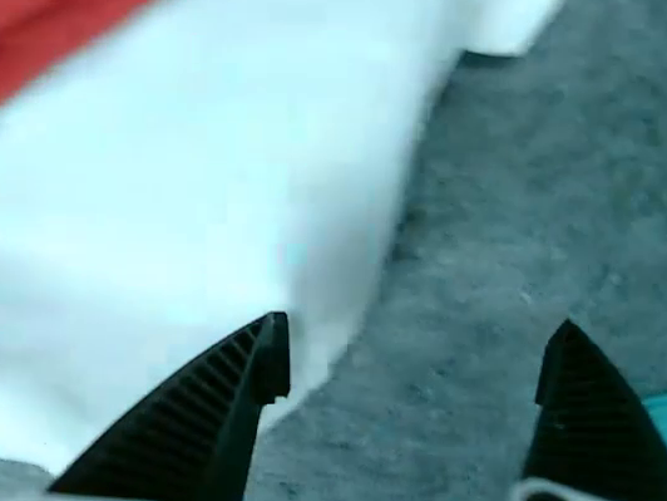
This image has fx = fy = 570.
* **point (472, 65) distance from lens:** 6 inches
* **the white shirt @ (151, 193) depth:** 6 inches
* **which farther point (416, 87) vs point (262, 293):** point (262, 293)
* **farther from lens, point (583, 451) or point (454, 137):** point (454, 137)
* **point (92, 67) z-depth:** 6 inches
* **point (508, 128) depth:** 6 inches
* **the white shirt @ (151, 193) ↔ point (508, 128) distance:** 4 inches
